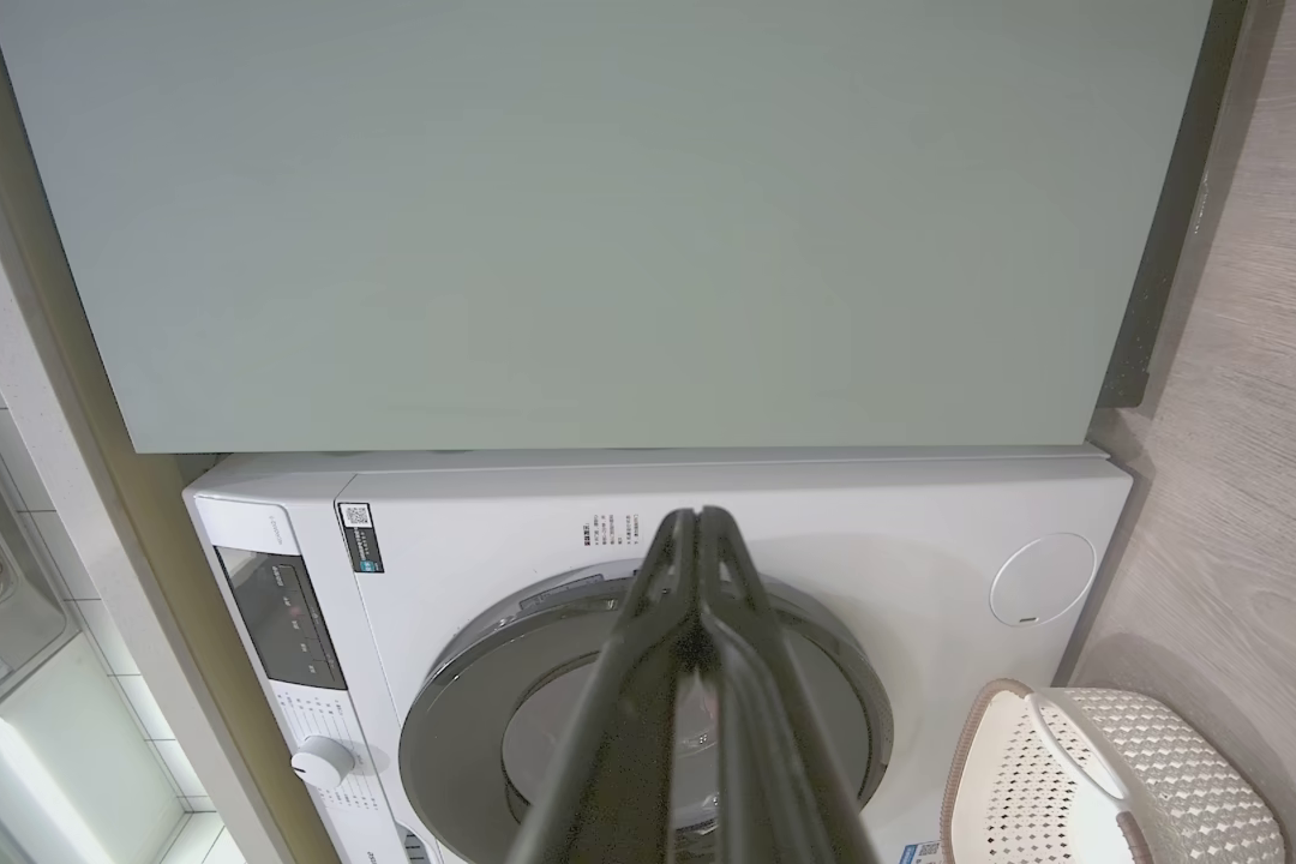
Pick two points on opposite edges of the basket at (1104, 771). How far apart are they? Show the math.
Real size ≈ 25.7 cm
Opposite edges: (952, 771), (1235, 771)
Size in the image = 1235 - 952 = 283 px
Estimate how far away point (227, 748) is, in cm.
56.5
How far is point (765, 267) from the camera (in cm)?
44.7
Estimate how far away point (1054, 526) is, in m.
0.568
